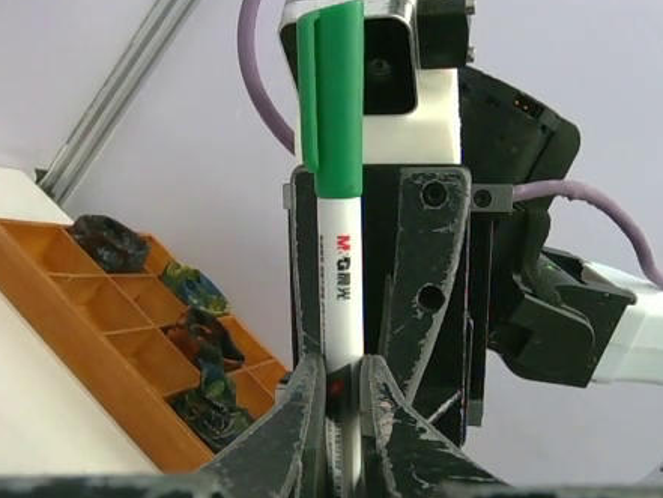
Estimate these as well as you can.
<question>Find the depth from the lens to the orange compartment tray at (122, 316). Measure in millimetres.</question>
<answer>~629 millimetres</answer>
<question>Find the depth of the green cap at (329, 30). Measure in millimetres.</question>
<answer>~119 millimetres</answer>
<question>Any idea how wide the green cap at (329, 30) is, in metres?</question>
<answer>~0.013 metres</answer>
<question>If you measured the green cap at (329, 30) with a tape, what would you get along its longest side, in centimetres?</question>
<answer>~3.8 centimetres</answer>
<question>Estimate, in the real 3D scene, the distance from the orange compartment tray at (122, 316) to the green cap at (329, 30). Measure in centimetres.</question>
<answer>~57.1 centimetres</answer>
